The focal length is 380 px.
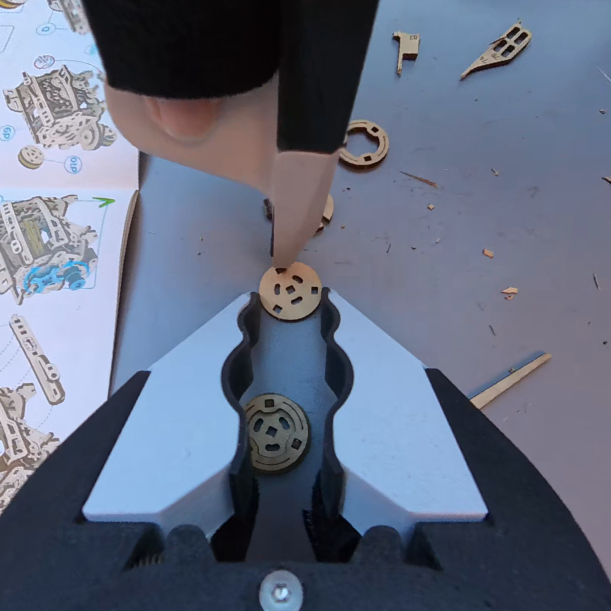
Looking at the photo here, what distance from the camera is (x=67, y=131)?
17.8cm

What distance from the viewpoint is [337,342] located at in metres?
0.10

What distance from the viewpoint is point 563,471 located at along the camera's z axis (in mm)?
136

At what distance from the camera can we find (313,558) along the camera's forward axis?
124mm

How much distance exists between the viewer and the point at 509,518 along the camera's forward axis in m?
0.06

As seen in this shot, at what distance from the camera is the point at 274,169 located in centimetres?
9.7

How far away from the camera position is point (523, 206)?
174mm

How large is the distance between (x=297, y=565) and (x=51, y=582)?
0.04 metres

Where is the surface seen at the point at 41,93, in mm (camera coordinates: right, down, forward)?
(-127, -100, 186)

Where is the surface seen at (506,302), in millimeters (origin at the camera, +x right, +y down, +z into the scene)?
(82, 0, 159)

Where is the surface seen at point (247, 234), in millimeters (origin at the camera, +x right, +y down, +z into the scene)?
(-25, -30, 167)

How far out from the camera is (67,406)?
0.14 meters

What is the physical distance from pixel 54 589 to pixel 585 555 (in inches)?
3.10

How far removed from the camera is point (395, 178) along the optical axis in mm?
178

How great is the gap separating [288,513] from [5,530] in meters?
0.09

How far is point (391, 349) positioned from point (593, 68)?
20.3 cm

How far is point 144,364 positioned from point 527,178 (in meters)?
0.18
